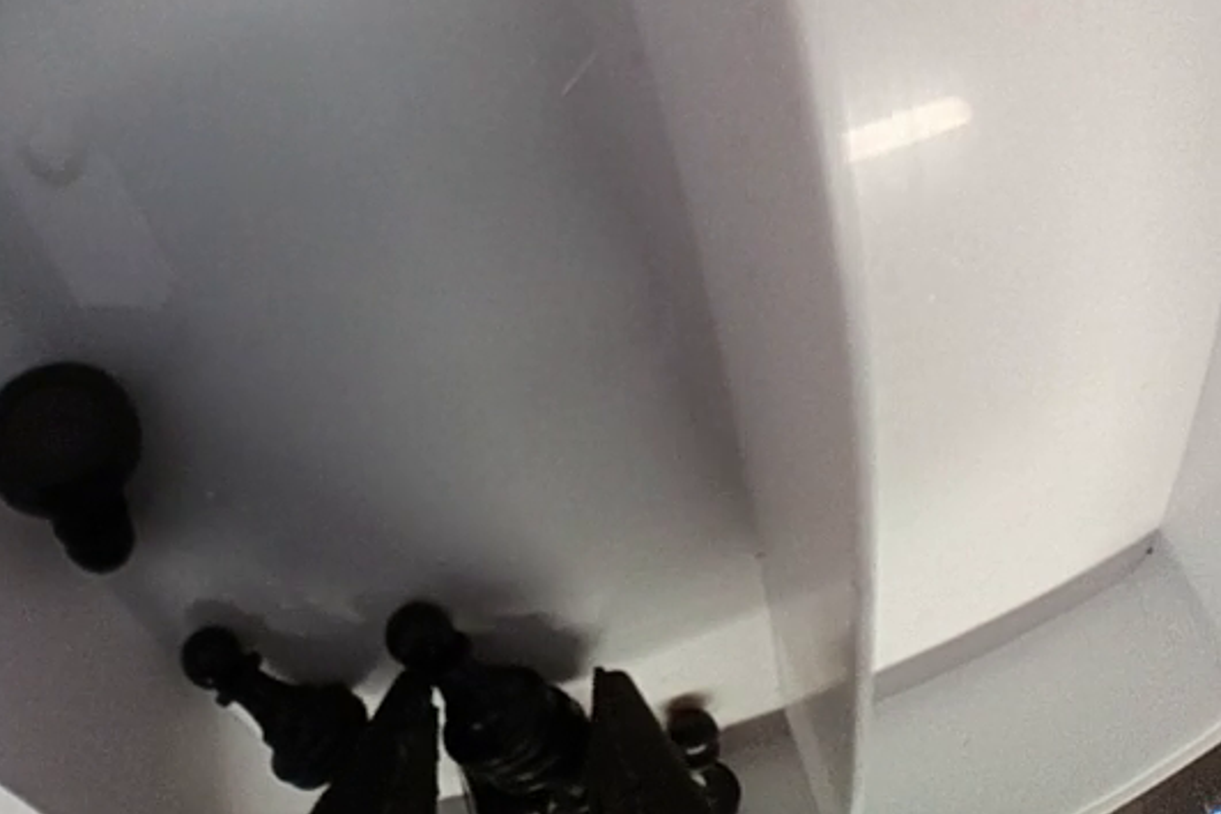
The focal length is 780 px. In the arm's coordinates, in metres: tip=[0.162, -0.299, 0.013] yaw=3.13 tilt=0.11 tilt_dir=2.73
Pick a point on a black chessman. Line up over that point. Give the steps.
Black chessman: pixel (484, 707)
Going straight down, the gripper lands at: (515, 704)
Gap right in the image ~ -0.004 m
Gap up in the image ~ 0.006 m
Image right, in the arm's axes = (cos(yaw), sin(yaw)) = (cos(3.13), sin(3.13)) = (-1.000, 0.012)
Image up, in the arm's axes = (-sin(yaw), cos(yaw)) = (-0.012, -1.000)
Move = gap right * image right + gap up * image up = -0.004 * (-1.000, 0.012) + 0.006 * (-0.012, -1.000) = (0.004, -0.006) m
New position = tip + move = (0.162, -0.299) + (0.004, -0.006) = (0.166, -0.305) m
Distance to move = sqrt(0.004**2 + (-0.006)**2) = 0.007 m
Lined up before the move (within 0.02 m)? 0.007 < 0.02, so yes
